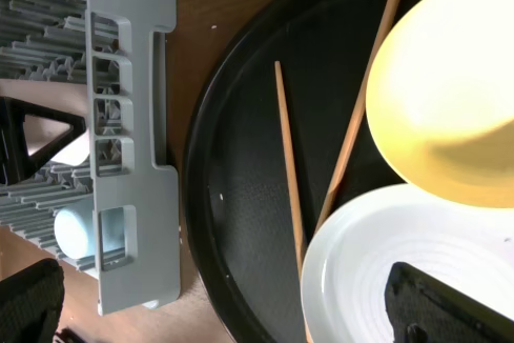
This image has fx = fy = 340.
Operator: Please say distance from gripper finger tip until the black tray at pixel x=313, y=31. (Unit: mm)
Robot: 237mm
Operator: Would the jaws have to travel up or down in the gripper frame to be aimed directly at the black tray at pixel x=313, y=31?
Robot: up
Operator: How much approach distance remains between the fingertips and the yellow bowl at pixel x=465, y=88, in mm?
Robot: 137mm
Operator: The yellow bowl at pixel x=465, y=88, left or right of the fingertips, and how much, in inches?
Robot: right: 5.9in
